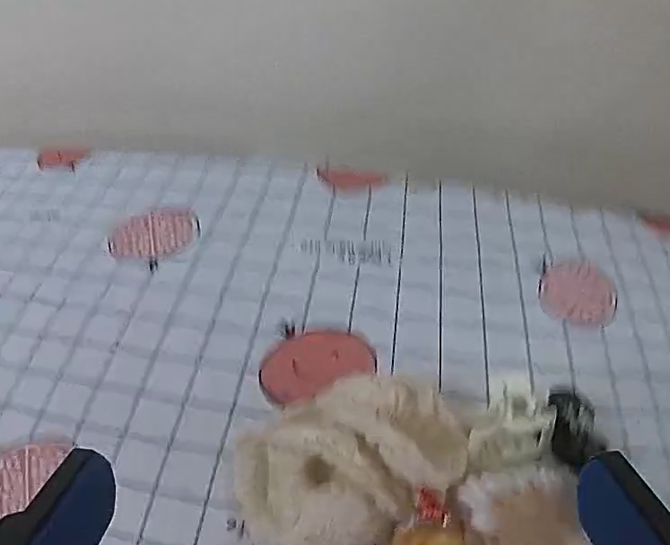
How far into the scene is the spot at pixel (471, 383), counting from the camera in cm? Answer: 31.8
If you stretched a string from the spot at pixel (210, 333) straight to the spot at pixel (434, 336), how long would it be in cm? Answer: 14.2
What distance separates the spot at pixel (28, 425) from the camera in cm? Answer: 28.4
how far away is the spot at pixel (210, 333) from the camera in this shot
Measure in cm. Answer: 34.2
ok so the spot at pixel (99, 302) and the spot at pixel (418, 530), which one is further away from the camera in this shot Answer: spot at pixel (99, 302)
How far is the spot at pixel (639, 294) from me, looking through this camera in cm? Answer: 37.8
